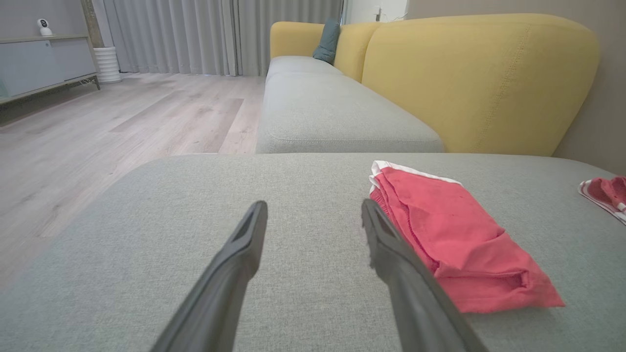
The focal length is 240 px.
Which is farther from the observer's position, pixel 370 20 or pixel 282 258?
pixel 370 20

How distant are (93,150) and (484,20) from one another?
70.24 inches

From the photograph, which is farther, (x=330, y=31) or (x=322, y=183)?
(x=330, y=31)

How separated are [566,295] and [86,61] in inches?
131.10

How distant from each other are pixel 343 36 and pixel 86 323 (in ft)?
7.667

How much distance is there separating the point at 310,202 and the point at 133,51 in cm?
411.9

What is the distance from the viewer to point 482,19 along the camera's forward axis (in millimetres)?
678

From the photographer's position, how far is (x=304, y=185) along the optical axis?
0.364 m

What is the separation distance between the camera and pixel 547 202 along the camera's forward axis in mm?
355

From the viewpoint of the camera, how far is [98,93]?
222.6 cm

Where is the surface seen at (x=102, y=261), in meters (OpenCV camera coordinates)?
(-0.219, 0.078, 0.240)

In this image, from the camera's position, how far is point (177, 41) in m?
3.121

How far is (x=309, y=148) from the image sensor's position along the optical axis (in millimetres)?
643

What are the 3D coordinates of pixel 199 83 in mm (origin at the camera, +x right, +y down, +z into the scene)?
(-1341, -1216, 2786)

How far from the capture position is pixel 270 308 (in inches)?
8.11

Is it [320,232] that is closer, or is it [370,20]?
[320,232]

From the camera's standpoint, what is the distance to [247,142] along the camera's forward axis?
1.429m

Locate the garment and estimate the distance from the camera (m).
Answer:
(455, 234), 0.228 m
